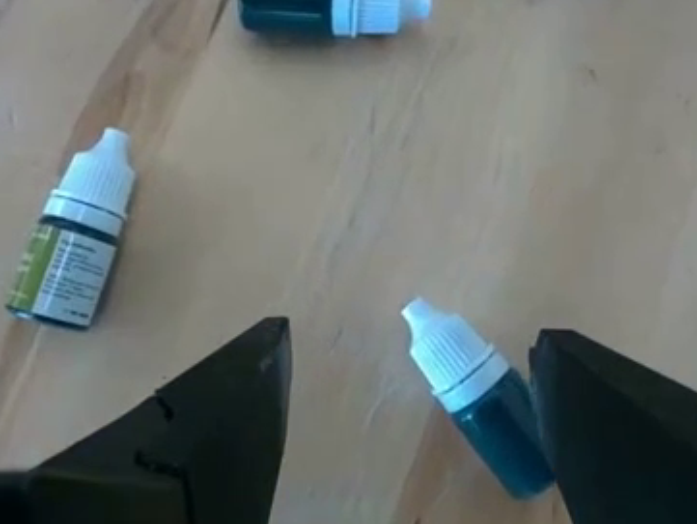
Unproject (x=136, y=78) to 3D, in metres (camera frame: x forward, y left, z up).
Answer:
(0.164, 0.056, 0.049)

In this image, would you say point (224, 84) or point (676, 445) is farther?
point (224, 84)

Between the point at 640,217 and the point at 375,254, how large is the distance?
0.07 meters

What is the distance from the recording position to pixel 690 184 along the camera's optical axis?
159mm

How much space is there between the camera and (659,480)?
7.0 centimetres

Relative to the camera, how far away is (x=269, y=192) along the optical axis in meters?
0.16

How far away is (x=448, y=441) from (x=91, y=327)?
3.57 inches

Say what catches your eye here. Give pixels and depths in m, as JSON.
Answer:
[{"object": "teal bottle", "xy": [477, 405], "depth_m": 0.136}, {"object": "green-labelled bottle", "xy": [74, 236], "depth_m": 0.139}]

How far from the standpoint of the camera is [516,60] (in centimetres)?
16.4

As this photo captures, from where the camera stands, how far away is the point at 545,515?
0.15 meters

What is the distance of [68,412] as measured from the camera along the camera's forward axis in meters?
0.15

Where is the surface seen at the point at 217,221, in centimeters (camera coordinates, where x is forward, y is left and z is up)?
(15.8, 3.3, 1.0)

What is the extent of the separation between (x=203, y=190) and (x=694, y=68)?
0.13 meters

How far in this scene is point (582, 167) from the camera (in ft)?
0.52

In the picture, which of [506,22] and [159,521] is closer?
[159,521]

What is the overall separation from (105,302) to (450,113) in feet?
0.33

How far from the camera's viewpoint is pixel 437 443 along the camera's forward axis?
15.0cm
